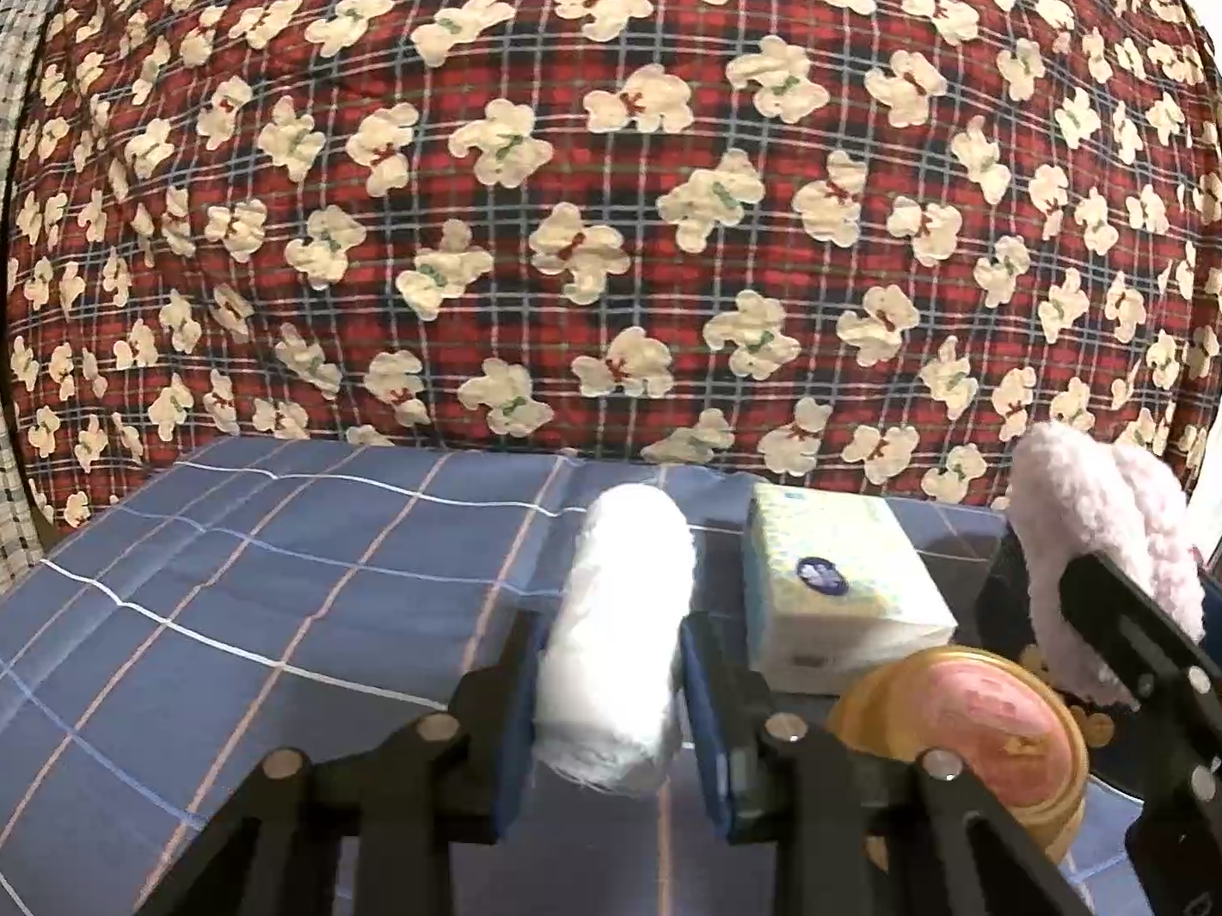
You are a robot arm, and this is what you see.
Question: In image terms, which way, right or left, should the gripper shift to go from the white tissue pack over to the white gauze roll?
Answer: left

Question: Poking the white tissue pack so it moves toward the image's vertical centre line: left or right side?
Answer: right

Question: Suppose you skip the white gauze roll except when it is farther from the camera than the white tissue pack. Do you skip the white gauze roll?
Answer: yes

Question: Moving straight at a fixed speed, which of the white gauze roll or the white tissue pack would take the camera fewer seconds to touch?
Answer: the white gauze roll

